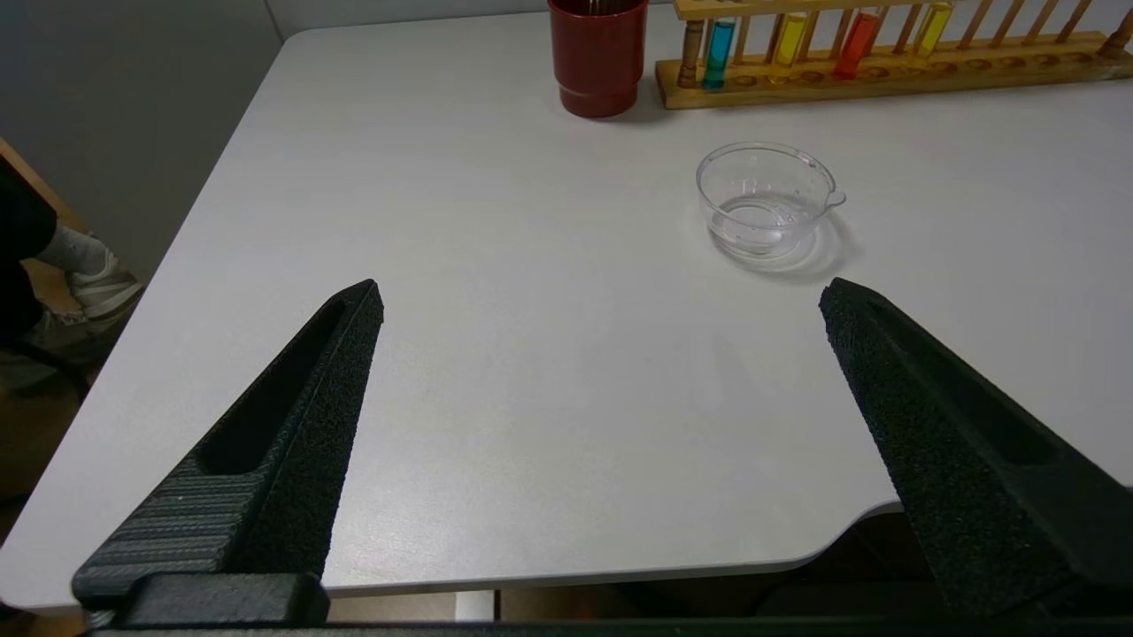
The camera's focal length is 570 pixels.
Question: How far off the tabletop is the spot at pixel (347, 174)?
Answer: 0.00 m

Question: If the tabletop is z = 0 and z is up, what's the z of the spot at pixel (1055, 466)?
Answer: 0.21 m

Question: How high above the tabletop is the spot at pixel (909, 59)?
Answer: 0.02 m

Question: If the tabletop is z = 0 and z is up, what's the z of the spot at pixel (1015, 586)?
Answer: 0.20 m

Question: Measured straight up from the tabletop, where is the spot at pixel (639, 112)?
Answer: 0.00 m

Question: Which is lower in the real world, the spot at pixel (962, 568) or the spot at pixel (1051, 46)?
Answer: the spot at pixel (1051, 46)

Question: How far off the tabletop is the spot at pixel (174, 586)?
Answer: 0.22 m

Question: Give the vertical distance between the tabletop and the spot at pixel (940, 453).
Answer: 0.20 m

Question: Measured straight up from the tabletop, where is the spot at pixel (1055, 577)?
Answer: 0.21 m

